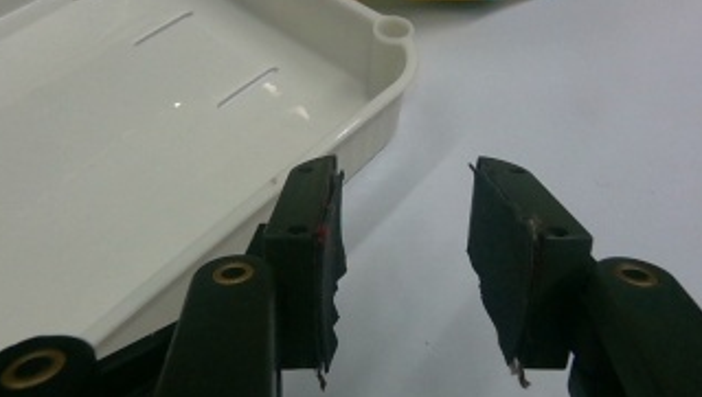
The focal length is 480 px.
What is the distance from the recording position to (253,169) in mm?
198

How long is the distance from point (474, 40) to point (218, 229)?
0.569 feet

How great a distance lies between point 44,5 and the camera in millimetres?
249

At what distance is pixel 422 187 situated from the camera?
195 mm

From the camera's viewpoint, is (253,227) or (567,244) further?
(253,227)

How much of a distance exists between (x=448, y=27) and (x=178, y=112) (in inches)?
5.67

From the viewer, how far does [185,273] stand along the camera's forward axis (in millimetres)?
135

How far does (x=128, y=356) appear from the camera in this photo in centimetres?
6.8

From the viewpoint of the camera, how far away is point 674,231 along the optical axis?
0.185 metres

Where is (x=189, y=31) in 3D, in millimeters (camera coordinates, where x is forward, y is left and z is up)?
(241, 82, 85)

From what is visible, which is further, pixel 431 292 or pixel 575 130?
pixel 575 130

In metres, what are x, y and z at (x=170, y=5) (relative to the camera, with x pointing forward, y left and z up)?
(0.251, 0.096, 0.103)

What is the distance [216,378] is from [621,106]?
0.229 metres

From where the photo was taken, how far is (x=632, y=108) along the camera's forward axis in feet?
0.721

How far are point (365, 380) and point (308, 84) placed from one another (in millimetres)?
133

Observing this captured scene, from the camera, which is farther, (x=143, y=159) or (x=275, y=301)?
(x=143, y=159)

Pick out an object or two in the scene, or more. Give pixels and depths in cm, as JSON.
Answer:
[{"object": "white tray", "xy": [95, 139], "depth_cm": 20.5}]

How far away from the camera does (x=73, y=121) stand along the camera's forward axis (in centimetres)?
21.0
